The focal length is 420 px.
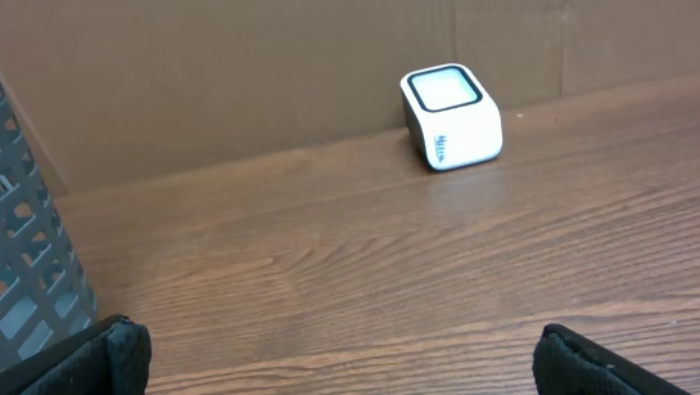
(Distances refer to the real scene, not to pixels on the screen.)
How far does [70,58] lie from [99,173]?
0.181 meters

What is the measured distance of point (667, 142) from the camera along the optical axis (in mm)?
456

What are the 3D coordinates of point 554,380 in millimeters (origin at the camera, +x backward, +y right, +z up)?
(-90, 44, -39)

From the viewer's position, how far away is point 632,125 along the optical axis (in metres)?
0.500

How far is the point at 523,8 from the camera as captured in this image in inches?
21.64

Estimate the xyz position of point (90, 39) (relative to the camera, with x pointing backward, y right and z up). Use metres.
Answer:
(-0.556, -0.358, 0.218)

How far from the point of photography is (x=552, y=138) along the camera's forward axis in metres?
0.508

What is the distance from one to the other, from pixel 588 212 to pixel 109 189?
0.642m

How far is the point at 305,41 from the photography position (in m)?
0.564

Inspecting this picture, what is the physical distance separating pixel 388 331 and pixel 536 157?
0.944ft

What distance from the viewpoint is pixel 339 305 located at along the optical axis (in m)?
0.338

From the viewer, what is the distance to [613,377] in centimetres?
7.2

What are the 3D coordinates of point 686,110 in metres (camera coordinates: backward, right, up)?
(-0.509, 0.405, 0.105)

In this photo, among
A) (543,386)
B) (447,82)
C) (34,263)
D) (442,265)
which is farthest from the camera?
(447,82)

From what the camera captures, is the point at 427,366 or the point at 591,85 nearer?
the point at 427,366

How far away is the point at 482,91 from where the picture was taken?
1.595 feet

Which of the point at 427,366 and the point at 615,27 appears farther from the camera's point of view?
the point at 615,27

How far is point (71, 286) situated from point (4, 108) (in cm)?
12.8

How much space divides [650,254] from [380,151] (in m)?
0.324

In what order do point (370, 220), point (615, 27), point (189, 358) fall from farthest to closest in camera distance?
point (615, 27)
point (370, 220)
point (189, 358)

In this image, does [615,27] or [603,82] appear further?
[603,82]

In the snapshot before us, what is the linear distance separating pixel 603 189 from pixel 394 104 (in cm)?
30.1

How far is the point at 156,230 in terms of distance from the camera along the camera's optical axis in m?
0.495
